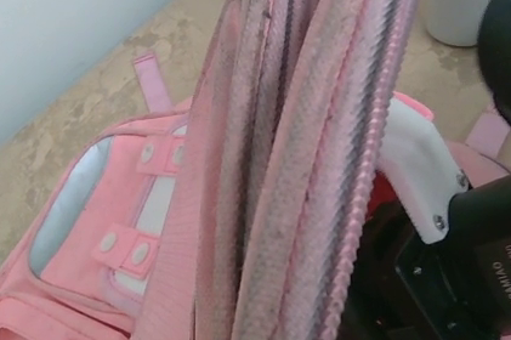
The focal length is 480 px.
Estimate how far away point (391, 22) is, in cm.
6.1
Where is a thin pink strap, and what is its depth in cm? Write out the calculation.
Position in the image: (488, 136)
Edge pixels: (476, 123), (505, 139)
Apparent span = sqrt((505 - 476)^2 + (139 - 123)^2) = 33 px
Physical span: about 2.6 cm
Depth = focal length * physical span / apparent span = 480 * 2.6 / 33 = 37.8 cm
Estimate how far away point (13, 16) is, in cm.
52.6
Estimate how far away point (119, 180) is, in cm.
34.6
